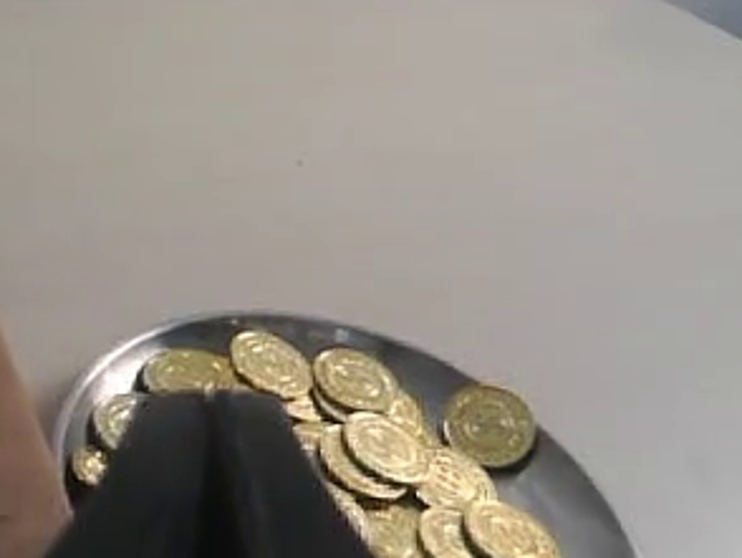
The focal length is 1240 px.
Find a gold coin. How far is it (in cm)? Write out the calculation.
Position in the image: (490, 422)
Opposite edges: (448, 404), (532, 446)
Apparent span = √((532 - 448)² + (446 - 404)²) = 94 px
Real span ≈ 3.4 cm
Depth = focal length · real span / apparent span = 1240 · 3.4 / 94 = 44.9 cm
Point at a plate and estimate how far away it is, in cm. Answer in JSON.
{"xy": [551, 486], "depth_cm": 46.3}
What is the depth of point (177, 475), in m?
0.096
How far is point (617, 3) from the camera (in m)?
1.074
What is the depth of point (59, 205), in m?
0.569
